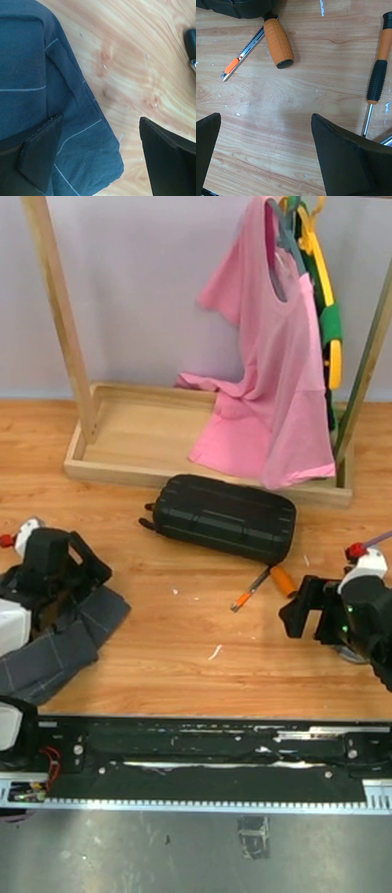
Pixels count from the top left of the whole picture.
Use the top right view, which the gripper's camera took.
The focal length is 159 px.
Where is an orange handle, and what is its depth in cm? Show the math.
Location: (278, 43)
Edges: (268, 19), (286, 66)
Apparent size = sqrt((286 - 268)^2 + (66 - 19)^2) = 50 px
Actual size ≈ 6.6 cm
Depth = focal length * actual size / apparent size = 159 * 6.6 / 50 = 21.0 cm
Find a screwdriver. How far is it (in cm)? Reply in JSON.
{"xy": [379, 69], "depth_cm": 16.2}
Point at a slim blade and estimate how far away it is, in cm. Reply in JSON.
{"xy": [242, 55], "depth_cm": 23.8}
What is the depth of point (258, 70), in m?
0.230
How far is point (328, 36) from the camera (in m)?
0.193
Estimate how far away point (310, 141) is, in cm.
19.9
